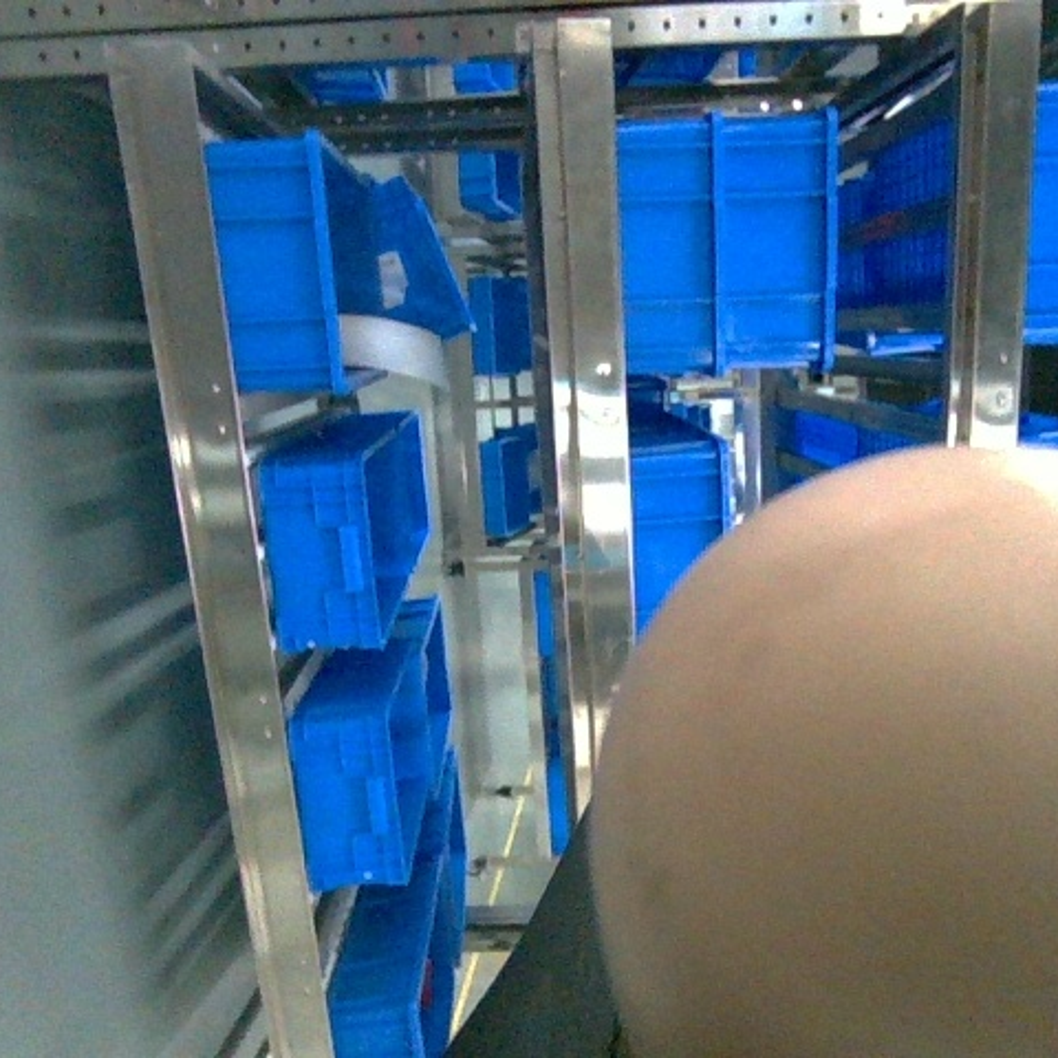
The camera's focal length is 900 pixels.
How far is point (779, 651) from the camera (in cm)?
7.1
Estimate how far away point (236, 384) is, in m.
1.109
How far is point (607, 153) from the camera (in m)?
1.088
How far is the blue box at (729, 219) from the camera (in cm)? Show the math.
Real size ≈ 31.6 cm
Edges: (726, 117), (735, 366)
Size in the image = √((735 - 726)² + (366 - 117)²) = 249 px
Depth = focal length × real size / size in the image = 900 × 31.6 / 249 = 114.2 cm
